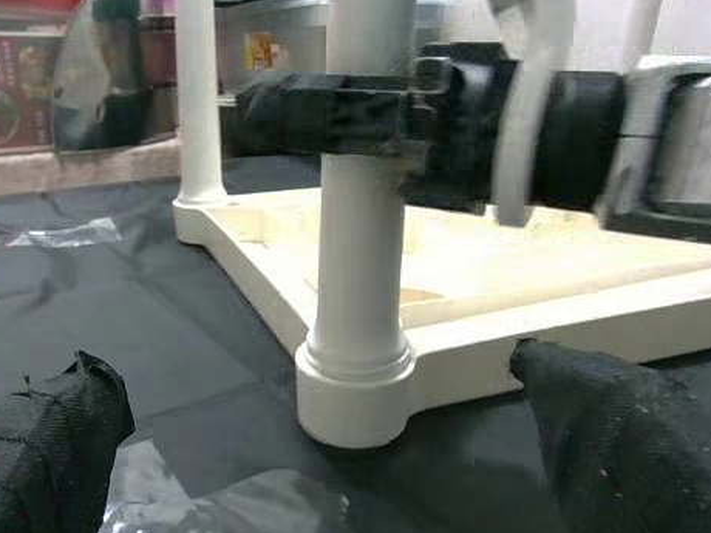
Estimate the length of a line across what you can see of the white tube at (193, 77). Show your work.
True span ≈ 3.3 cm
Opposite edges: (178, 77), (217, 77)
Span in pixels = 217 − 178 = 39 px
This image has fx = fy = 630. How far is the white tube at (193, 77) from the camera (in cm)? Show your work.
Depth = focal length × true span ÷ span in pixels = 630 × 3.3 ÷ 39 = 53.3 cm
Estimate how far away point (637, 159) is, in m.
0.182
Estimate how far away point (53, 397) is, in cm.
8.2
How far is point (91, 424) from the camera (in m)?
0.086
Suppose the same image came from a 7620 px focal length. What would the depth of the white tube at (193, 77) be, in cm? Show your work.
Depth = focal length × true span ÷ span in pixels = 7620 × 3.3 ÷ 39 = 644.8 cm
